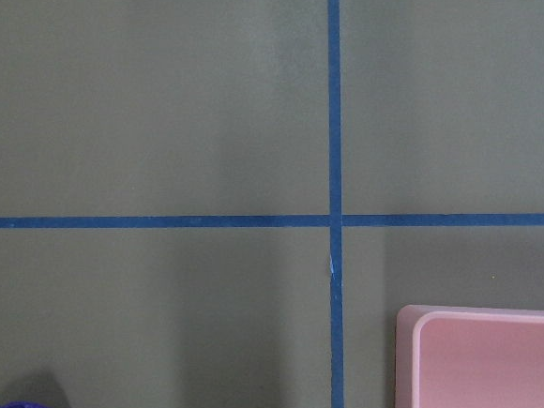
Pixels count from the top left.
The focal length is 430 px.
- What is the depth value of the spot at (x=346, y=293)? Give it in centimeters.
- Approximately 36.2 cm
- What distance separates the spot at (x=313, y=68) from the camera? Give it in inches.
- Approximately 15.0 in
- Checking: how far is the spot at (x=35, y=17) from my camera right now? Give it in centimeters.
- Approximately 41.4 cm
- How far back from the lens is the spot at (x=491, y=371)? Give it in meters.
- Approximately 0.337 m
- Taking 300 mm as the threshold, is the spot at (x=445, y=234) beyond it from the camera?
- Yes
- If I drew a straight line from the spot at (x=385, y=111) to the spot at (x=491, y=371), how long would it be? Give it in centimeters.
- Approximately 22.8 cm
